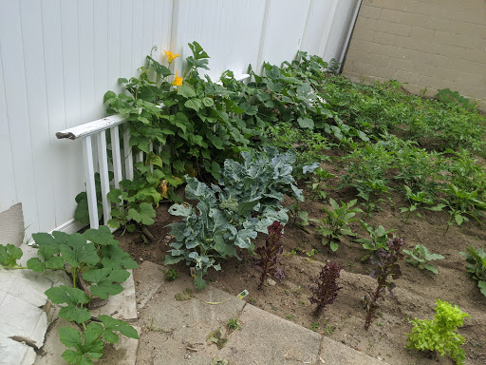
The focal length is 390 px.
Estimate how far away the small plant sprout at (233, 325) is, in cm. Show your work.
Opposite edges: (226, 324), (239, 324)
Actual size ~ 8.0 cm
Apparent size = 239 - 226 = 13 px
Depth = focal length * actual size / apparent size = 390 * 8.0 / 13 = 240.0 cm
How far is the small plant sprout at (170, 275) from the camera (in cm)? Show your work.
Opposite edges: (163, 275), (178, 275)
Actual size ~ 9.8 cm
Apparent size = 178 - 163 = 15 px
Depth = focal length * actual size / apparent size = 390 * 9.8 / 15 = 254.8 cm
